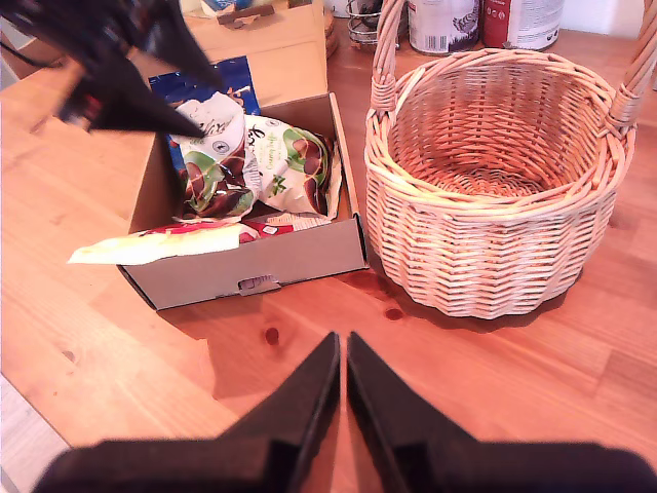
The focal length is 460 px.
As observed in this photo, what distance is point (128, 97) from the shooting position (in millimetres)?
326

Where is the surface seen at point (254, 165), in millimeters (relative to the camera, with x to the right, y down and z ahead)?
(-74, -77, 427)

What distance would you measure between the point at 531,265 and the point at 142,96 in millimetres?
289

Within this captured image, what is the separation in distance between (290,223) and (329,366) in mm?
362

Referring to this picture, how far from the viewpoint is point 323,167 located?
47.2cm

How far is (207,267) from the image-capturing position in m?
0.377

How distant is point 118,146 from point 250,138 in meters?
0.240

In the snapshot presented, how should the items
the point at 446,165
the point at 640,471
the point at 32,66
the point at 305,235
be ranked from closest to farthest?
the point at 640,471 → the point at 305,235 → the point at 446,165 → the point at 32,66

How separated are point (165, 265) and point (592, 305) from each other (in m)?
0.330

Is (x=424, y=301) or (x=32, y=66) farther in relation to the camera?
(x=32, y=66)

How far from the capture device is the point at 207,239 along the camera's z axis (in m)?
0.325

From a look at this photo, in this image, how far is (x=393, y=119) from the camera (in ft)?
1.120

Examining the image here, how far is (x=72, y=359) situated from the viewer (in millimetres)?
394

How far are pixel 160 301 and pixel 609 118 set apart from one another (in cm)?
36.5

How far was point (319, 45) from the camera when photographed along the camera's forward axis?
24.28 inches

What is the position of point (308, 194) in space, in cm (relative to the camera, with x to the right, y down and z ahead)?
(-2.6, -5.4, 45.4)

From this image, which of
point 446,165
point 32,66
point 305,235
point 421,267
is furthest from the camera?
point 32,66

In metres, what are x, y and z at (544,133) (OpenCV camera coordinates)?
(0.187, -0.104, 0.417)

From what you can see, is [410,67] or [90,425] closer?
[90,425]

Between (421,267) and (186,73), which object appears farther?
(186,73)

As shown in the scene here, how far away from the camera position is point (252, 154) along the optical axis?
43.0 centimetres

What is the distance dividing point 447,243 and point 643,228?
0.218 meters

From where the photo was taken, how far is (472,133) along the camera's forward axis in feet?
1.470
